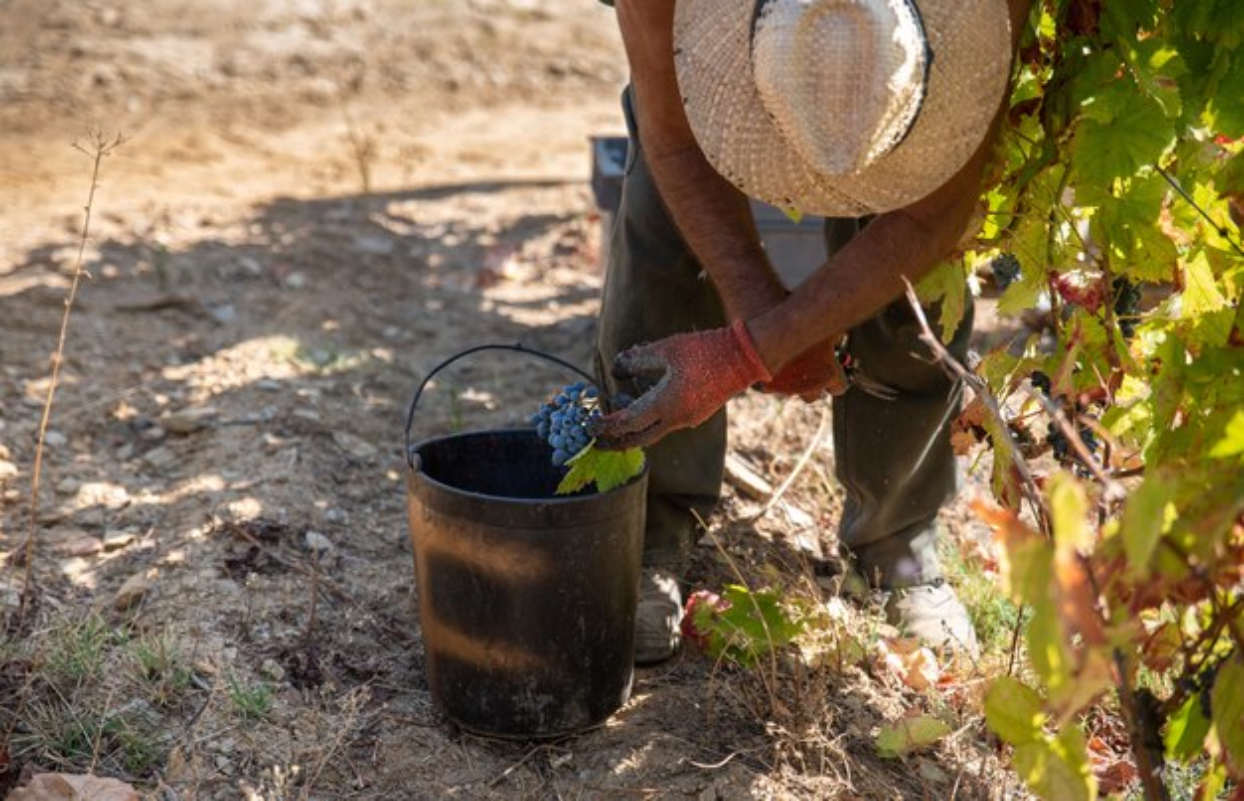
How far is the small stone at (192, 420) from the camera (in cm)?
416.4
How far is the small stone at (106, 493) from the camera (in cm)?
377.1
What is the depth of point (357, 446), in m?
4.18
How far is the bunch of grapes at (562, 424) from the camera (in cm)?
270.1
